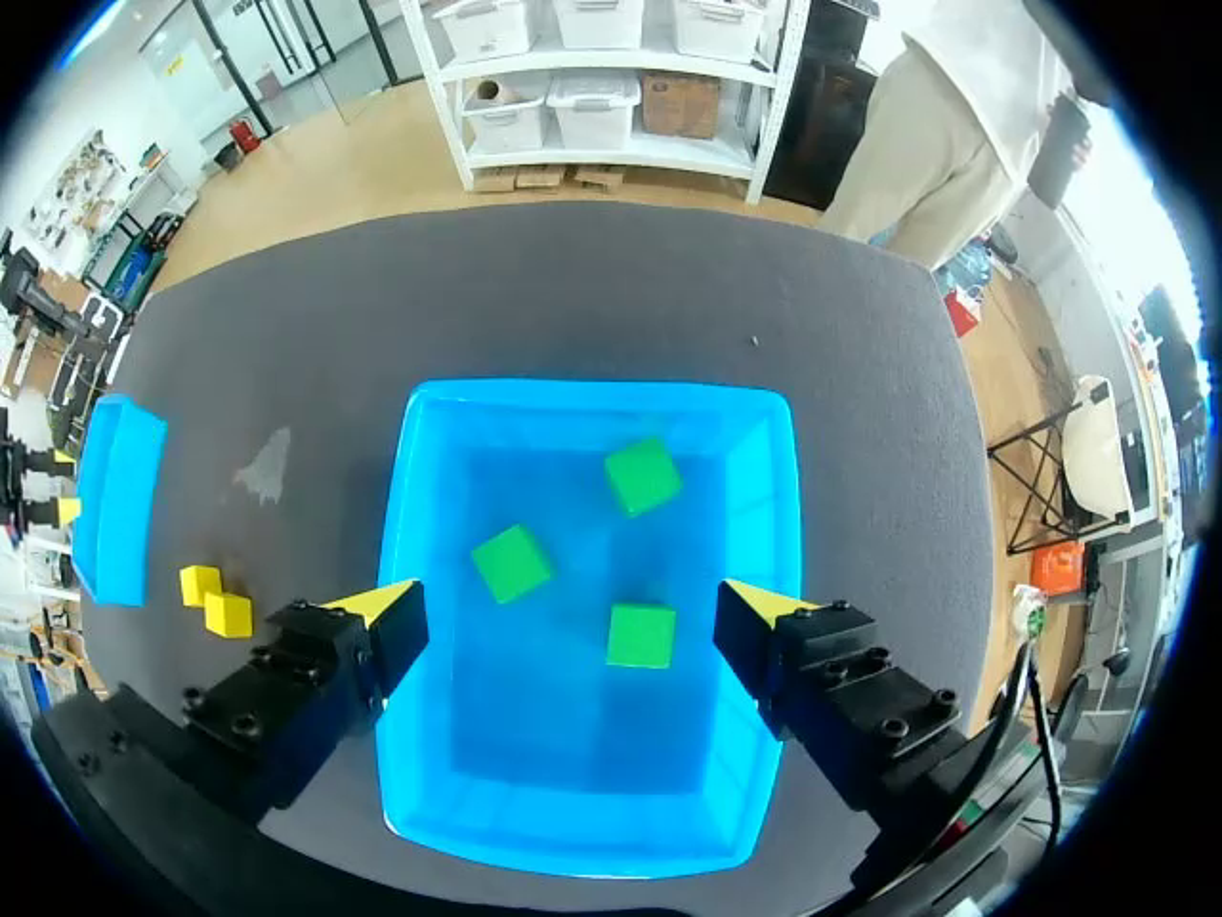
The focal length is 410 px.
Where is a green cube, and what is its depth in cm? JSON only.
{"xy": [510, 562], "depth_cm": 19.0}
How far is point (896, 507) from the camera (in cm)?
20.9
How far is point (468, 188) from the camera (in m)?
1.280
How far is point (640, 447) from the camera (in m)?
0.191
